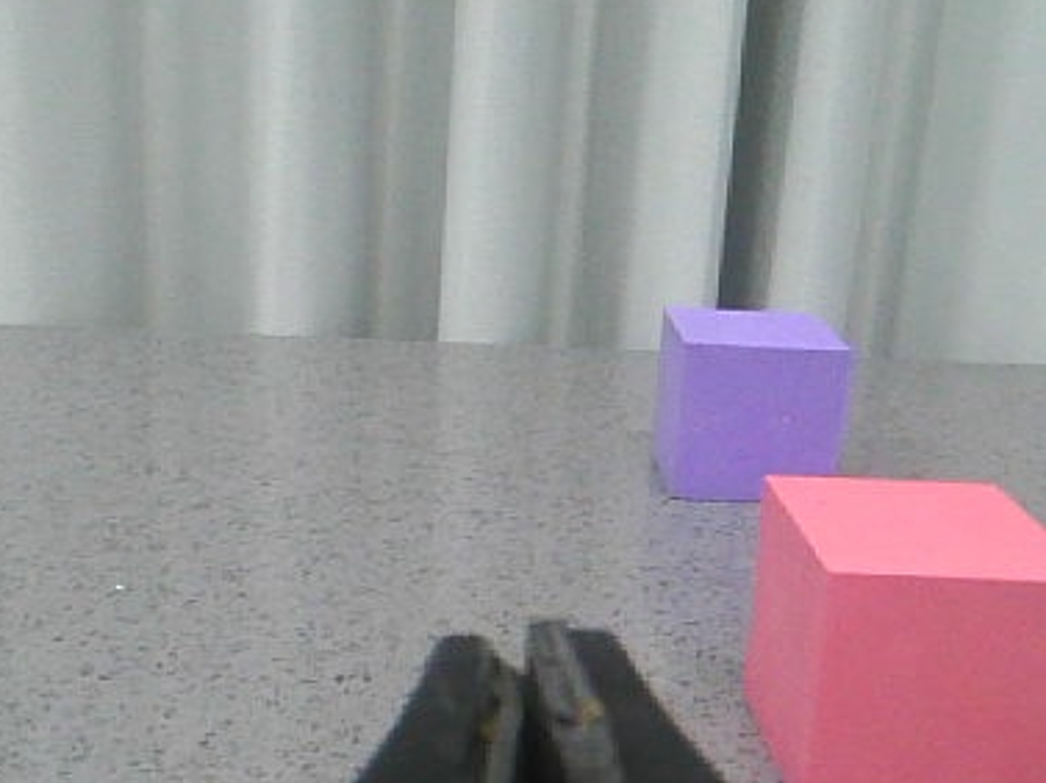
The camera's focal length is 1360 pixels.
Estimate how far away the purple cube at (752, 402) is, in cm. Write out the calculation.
True size ≈ 7.2 cm
Edges: (747, 498), (757, 313)
Size in the image = √((757 − 747)² + (498 − 313)²) = 185 px
Depth = focal length × true size ÷ size in the image = 1360 × 7.2 ÷ 185 = 52.9 cm
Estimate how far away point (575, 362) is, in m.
0.69
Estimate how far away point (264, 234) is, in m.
0.70
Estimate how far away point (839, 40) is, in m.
0.69
